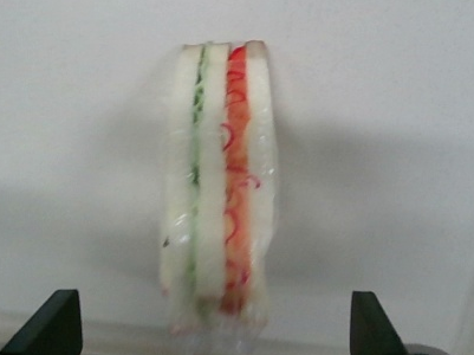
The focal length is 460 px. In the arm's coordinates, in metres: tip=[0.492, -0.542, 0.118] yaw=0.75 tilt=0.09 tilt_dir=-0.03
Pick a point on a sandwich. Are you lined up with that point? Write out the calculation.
Sandwich: pixel (222, 192)
Going straight down, the gripper lands at: (219, 252)
Offset right in the image ≈ 0.002 m
Offset up in the image ≈ 0.023 m
Image right, in the arm's axes = (cos(yaw), sin(yaw)) = (cos(0.75), sin(0.75)) = (0.732, 0.682)
Image up, in the arm's axes = (-sin(yaw), cos(yaw)) = (-0.682, 0.732)
Move = offset right · image right + offset up · image up = 0.002 · (0.732, 0.682) + 0.023 · (-0.682, 0.732) = (-0.014, 0.018) m
Target = tip + move = (0.492, -0.542) + (-0.014, 0.018) = (0.478, -0.524) m
Distance to move = √((-0.014)² + 0.018²) = 0.023 m
Lined up (within 0.02 m)? 0.023 ≥ 0.02, so no
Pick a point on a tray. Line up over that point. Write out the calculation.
Tray: pixel (14, 97)
Going straight down, the gripper lands at: (219, 252)
Offset right in the image ≈ -0.112 m
Offset up in the image ≈ 0.060 m
Image right, in the arm's axes = (cos(yaw), sin(yaw)) = (cos(0.75), sin(0.75)) = (0.732, 0.682)
Image up, in the arm's axes = (-sin(yaw), cos(yaw)) = (-0.682, 0.732)
Move = offset right · image right + offset up · image up = -0.112 · (0.732, 0.682) + 0.060 · (-0.682, 0.732) = (-0.123, -0.032) m
Target = tip + move = (0.492, -0.542) + (-0.123, -0.032) = (0.369, -0.574) m
Distance to move = √((-0.123)² + (-0.032)²) = 0.127 m
Lined up before moving (within 0.02 m)? 0.127 ≥ 0.02, so no
